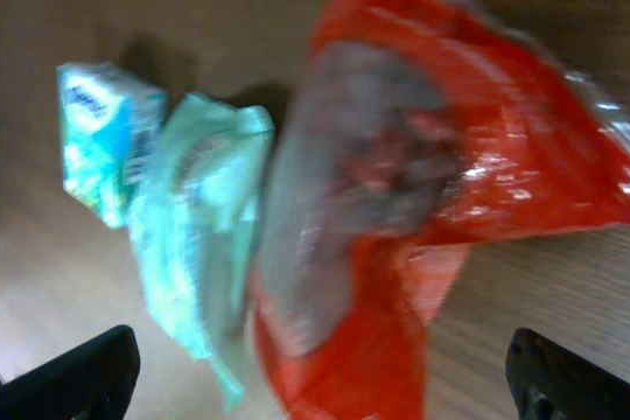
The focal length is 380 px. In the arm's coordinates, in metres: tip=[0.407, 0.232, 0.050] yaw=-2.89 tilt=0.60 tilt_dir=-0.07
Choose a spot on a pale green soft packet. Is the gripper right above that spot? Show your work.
Pale green soft packet: at (196, 204)
Spot straight below the gripper: (329, 339)
Gap right in the image ≈ -0.064 m
Gap up in the image ≈ 0.025 m
Image right, in the arm's axes = (cos(yaw), sin(yaw)) = (cos(-2.89), sin(-2.89)) = (-0.969, -0.249)
Image up, in the arm's axes = (-sin(yaw), cos(yaw)) = (0.249, -0.969)
Move = gap right · image right + gap up · image up = -0.064 · (-0.969, -0.249) + 0.025 · (0.249, -0.969) = (0.068, -0.008) m
Goal = tip + move = (0.407, 0.232) + (0.068, -0.008) = (0.475, 0.224) m
Length of the move = √(0.068² + (-0.008)²) = 0.068 m
Lined up (within 0.02 m)? 0.068 ≥ 0.02, so no
